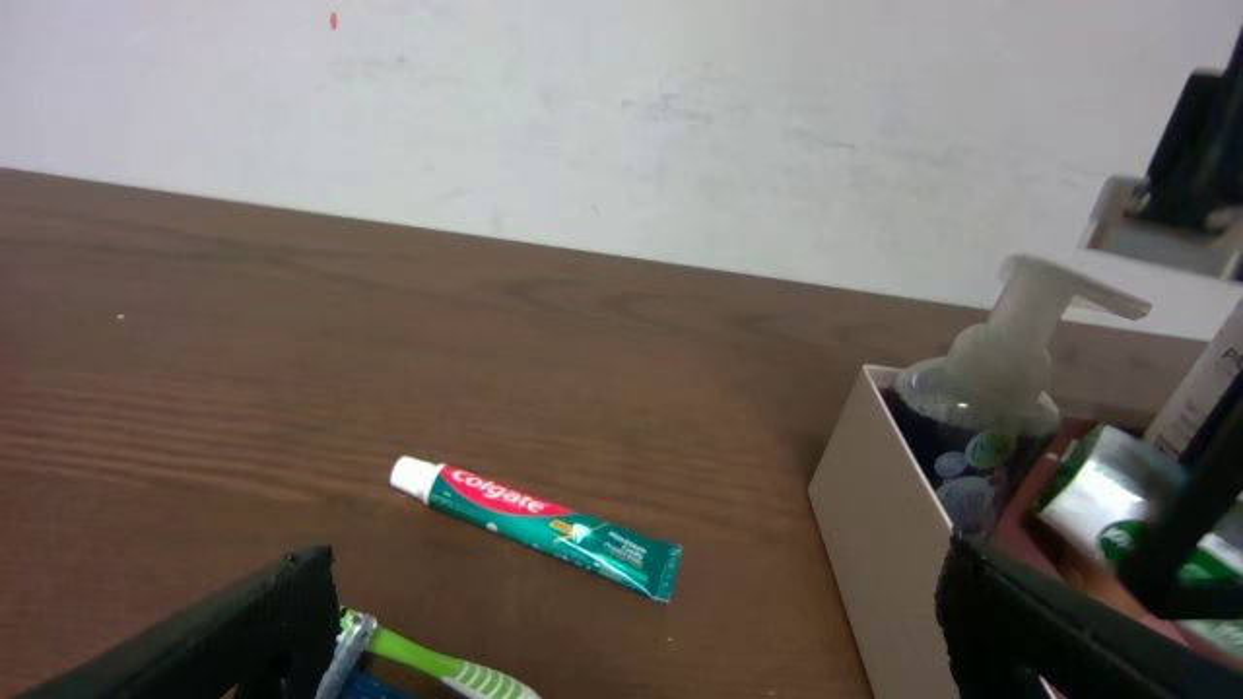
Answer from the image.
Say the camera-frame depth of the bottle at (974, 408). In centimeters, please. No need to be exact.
28cm

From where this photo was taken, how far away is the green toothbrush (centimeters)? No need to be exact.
24cm

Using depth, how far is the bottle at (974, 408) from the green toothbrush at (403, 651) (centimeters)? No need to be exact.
26cm

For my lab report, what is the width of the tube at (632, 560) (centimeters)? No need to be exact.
2cm

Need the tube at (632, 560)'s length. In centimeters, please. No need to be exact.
15cm

